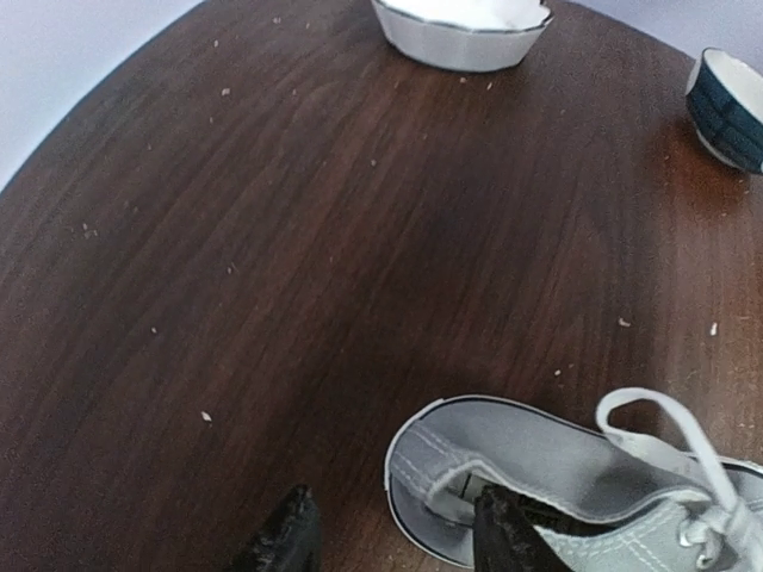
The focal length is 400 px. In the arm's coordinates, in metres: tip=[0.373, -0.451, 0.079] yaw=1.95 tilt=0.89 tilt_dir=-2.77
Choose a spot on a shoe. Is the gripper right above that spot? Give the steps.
Shoe: at (618, 501)
Spot straight below the gripper: (394, 499)
Error right in the picture ~ 0.077 m
Error up in the picture ~ -0.006 m
Picture right, in the arm's axes = (cos(yaw), sin(yaw)) = (cos(1.95), sin(1.95)) = (-0.370, 0.929)
Picture up, in the arm's axes = (-sin(yaw), cos(yaw)) = (-0.929, -0.370)
Move = error right * picture right + error up * picture up = 0.077 * (-0.370, 0.929) + (-0.006) * (-0.929, -0.370) = (-0.023, 0.074) m
Target = tip + move = (0.373, -0.451) + (-0.023, 0.074) = (0.350, -0.377) m
Length of the move = sqrt((-0.023)**2 + 0.074**2) = 0.077 m
Lined up (within 0.02 m)? 0.077 >= 0.02, so no
